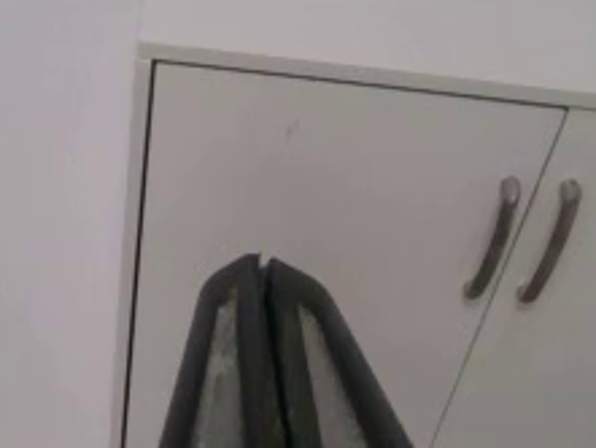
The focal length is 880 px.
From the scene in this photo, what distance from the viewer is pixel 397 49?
0.565m

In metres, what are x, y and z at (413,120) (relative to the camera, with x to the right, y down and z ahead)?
(0.068, -0.062, 0.562)

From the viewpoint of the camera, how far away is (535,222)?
617 mm

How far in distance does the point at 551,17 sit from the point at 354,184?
20.6 centimetres

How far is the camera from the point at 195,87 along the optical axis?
1.735 ft

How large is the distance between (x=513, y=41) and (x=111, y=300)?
0.555 meters

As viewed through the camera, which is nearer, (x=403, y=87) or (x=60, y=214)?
(x=403, y=87)

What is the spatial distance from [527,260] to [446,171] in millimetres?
100

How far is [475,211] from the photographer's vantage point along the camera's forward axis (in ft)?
1.987

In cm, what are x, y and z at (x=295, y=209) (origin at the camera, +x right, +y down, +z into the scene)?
(-0.4, -0.8, 58.7)

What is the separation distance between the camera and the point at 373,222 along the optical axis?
0.601m

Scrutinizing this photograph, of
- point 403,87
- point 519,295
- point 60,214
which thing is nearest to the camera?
point 403,87

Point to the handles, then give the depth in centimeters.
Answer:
(562, 230), 61.5 centimeters

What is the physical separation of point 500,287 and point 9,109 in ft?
1.643

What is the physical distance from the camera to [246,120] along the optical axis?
0.545 meters

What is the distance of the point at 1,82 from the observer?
0.839 metres

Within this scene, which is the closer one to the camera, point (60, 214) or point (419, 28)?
point (419, 28)

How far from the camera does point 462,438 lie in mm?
732
